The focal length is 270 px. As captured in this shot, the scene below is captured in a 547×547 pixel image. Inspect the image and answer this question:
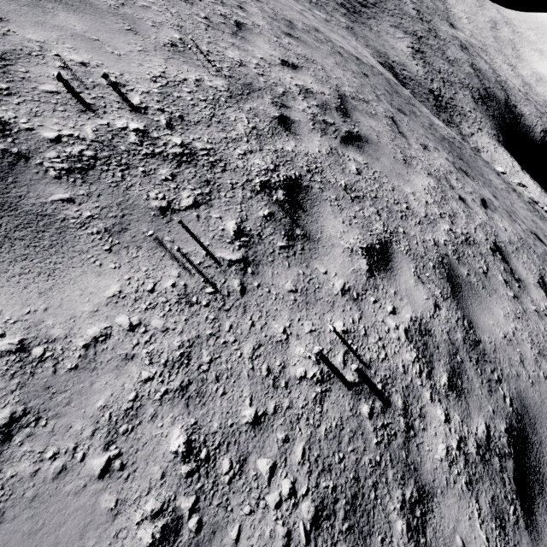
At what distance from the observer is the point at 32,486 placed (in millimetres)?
917

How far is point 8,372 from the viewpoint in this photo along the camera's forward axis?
1.03m

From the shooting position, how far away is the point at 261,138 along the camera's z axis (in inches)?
111

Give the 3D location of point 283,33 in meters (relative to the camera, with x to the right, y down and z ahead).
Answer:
(0.22, -5.27, 6.02)

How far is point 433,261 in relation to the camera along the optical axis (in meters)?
3.20

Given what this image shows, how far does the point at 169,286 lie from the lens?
1.51m

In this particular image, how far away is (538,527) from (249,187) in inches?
125

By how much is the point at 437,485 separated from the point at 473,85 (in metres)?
99.0

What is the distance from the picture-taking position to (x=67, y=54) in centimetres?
210

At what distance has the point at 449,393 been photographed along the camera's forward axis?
7.00 feet

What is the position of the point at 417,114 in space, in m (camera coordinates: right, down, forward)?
(5.78, -6.40, 10.98)

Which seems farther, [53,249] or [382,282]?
[382,282]

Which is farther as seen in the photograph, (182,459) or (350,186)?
(350,186)

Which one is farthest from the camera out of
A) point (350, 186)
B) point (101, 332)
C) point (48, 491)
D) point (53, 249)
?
point (350, 186)

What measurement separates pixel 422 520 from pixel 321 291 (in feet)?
4.63

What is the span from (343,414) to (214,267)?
1.17 m

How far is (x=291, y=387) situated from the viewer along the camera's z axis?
1.54 m

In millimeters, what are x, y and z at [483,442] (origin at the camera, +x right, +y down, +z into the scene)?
(1554, 1250, 2025)

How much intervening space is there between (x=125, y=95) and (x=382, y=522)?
10.7 ft

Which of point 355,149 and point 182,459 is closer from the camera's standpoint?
point 182,459

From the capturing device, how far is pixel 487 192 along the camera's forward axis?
838cm

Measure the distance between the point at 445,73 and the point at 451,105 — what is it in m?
18.0

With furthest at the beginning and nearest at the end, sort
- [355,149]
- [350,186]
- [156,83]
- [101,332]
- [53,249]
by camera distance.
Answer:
[355,149]
[350,186]
[156,83]
[53,249]
[101,332]
